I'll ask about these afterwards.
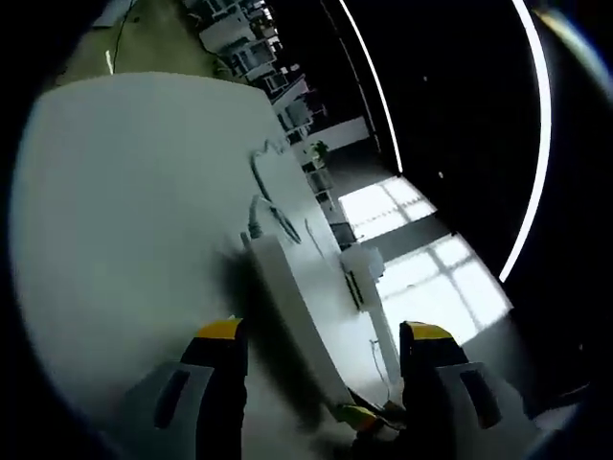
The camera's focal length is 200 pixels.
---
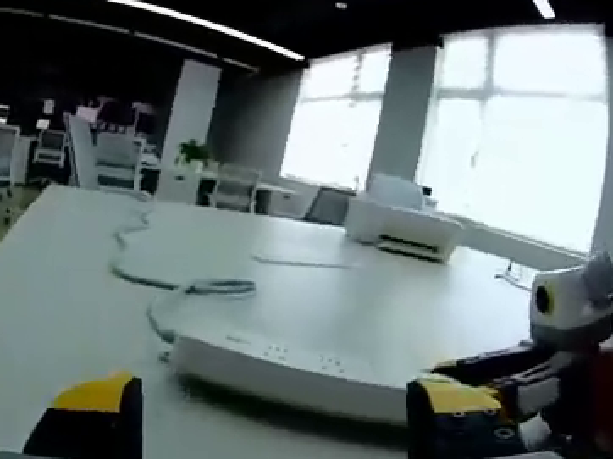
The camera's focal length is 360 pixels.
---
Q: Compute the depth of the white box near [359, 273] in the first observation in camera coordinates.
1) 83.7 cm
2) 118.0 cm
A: 2
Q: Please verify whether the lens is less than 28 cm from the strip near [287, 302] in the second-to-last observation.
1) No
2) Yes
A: 2
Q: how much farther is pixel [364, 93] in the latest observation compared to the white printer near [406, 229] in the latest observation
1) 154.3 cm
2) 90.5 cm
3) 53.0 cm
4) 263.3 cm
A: 4
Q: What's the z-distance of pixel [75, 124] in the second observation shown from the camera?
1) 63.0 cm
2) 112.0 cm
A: 2
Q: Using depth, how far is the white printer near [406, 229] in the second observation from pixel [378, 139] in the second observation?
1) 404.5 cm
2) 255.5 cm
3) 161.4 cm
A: 2
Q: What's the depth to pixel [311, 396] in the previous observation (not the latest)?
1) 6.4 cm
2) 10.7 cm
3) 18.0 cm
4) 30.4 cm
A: 3
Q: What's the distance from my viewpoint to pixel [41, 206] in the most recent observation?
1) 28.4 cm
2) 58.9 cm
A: 2
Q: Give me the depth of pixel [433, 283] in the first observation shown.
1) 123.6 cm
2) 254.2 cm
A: 2
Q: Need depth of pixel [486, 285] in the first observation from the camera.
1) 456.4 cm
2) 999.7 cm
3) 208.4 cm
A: 3
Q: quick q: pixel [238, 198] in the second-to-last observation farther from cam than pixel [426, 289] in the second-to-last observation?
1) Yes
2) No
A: 2
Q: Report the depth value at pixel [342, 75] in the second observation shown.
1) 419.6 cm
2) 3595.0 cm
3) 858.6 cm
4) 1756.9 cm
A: 1
